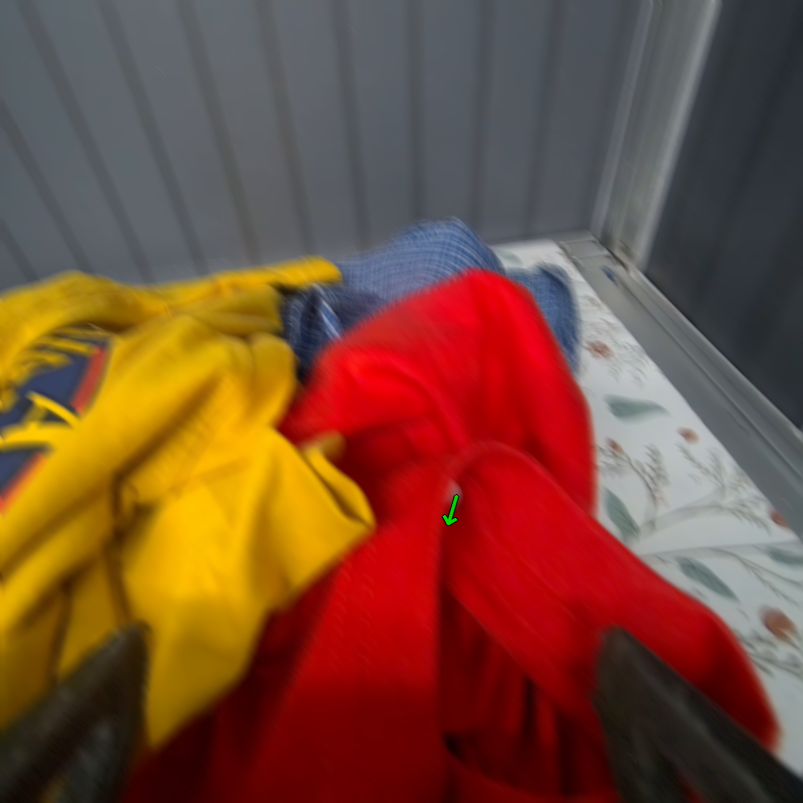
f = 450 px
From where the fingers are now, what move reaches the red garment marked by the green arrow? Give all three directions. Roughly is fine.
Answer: 2 centimetres right; 0 centimetres up; 3 centimetres forward
